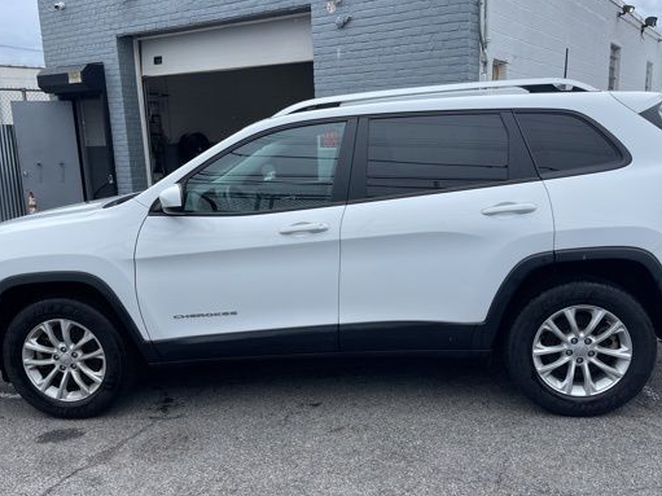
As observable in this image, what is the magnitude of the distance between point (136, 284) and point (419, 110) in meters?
1.97

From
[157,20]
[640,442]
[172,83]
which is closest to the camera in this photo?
[640,442]

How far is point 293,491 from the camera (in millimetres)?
3202

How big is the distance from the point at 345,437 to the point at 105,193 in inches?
374

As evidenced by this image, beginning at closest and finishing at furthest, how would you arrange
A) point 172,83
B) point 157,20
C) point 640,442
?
point 640,442
point 157,20
point 172,83

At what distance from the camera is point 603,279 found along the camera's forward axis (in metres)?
3.75

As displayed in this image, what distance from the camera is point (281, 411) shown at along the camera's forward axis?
13.5 feet

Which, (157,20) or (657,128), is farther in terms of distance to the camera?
(157,20)

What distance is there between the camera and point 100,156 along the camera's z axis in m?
12.0

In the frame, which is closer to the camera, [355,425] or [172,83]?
[355,425]

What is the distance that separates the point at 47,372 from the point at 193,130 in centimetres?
1251

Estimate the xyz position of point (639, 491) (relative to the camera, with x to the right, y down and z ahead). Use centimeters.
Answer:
(144, 114, 303)

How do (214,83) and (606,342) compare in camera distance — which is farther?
(214,83)

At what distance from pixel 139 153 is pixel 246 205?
8.17 m

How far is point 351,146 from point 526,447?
6.43ft

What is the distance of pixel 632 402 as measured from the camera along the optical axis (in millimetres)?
3992

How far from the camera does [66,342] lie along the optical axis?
4.12 meters

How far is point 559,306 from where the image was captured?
12.2 feet

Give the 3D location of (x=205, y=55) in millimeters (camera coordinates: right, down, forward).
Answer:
(-1982, -3051, 10509)

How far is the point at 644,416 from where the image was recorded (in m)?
3.80

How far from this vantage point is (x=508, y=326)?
3.89 m

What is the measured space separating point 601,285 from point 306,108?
209cm

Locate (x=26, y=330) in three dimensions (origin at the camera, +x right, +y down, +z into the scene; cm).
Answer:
(-186, 51, 410)
